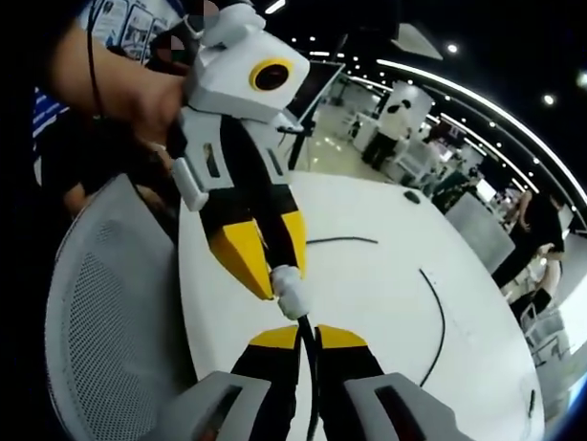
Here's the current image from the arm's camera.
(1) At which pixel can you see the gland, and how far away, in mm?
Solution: (x=289, y=290), 110 millimeters
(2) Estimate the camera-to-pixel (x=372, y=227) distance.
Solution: 561 millimeters.
